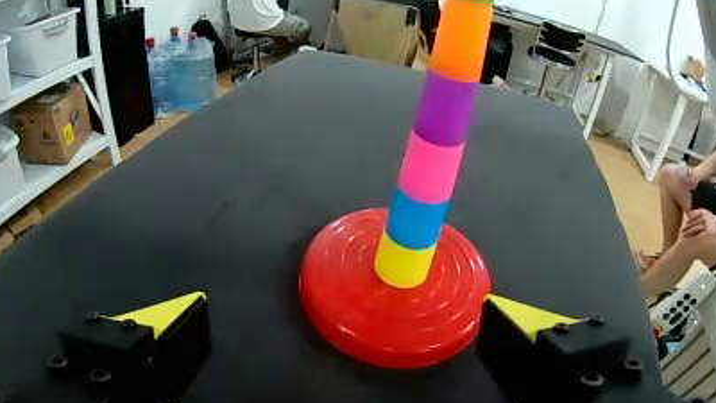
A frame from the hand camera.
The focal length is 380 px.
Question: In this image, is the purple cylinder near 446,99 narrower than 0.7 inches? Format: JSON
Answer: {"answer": false}

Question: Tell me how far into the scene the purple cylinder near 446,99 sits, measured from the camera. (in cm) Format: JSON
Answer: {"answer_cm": 21.6}

